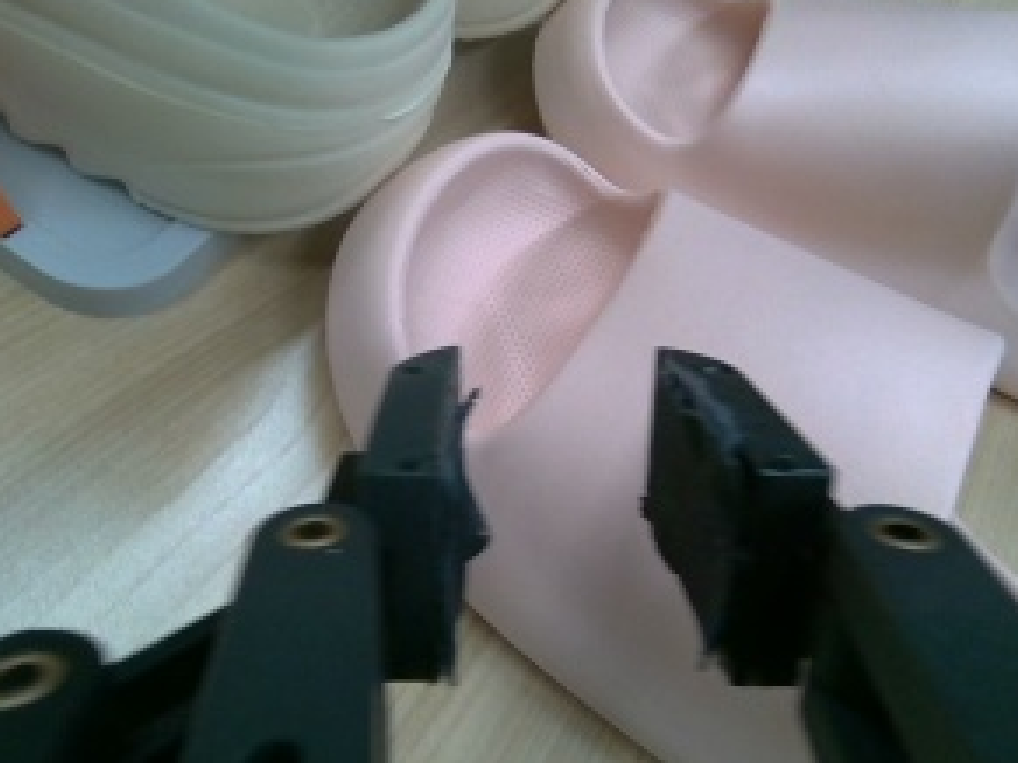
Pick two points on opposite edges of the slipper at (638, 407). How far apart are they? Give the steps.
True size ≈ 10.3 cm
Opposite edges: (528, 654), (723, 219)
Size in the image = √((723 − 528)² + (654 − 219)²) = 477 px
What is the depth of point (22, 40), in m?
0.15
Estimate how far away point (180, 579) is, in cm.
15.7
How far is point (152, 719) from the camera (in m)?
0.07
